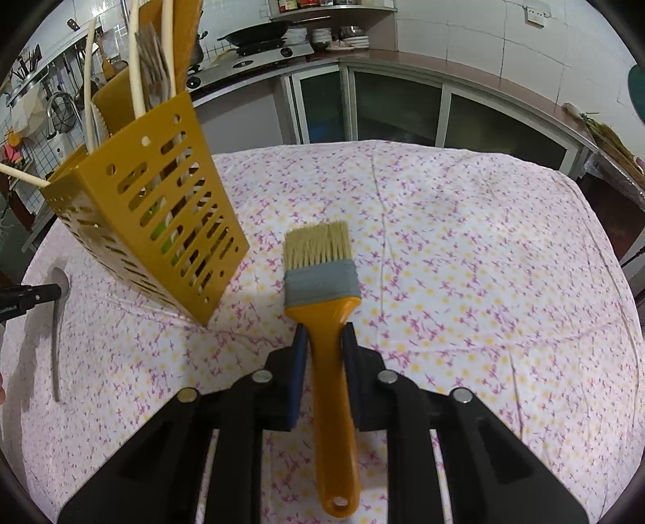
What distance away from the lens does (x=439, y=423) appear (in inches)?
2.53

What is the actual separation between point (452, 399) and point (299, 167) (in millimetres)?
238

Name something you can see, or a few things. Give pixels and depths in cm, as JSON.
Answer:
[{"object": "orange-handled flat brush", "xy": [327, 319], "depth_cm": 12.0}, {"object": "perforated yellow plastic holder", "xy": [161, 242], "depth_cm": 10.8}]

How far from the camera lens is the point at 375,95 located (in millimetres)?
914

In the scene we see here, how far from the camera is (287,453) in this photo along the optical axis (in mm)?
102

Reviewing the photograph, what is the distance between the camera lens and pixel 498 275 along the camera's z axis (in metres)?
0.14

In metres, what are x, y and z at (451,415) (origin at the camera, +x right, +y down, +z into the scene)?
(0.041, 0.048, 0.060)

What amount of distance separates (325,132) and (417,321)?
3.950 feet

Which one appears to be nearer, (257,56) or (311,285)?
(311,285)

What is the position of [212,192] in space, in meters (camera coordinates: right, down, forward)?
(-0.068, -0.044, 0.138)

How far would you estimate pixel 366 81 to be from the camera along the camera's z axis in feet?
2.90

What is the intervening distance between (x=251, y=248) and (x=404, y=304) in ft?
0.39

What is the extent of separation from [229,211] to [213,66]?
90.1 centimetres

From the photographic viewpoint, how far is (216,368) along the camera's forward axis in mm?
133

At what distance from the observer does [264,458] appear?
100mm

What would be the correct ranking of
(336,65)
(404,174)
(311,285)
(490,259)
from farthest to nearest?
(336,65) > (404,174) > (490,259) > (311,285)

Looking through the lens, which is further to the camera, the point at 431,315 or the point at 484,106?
the point at 484,106

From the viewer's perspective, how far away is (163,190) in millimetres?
101
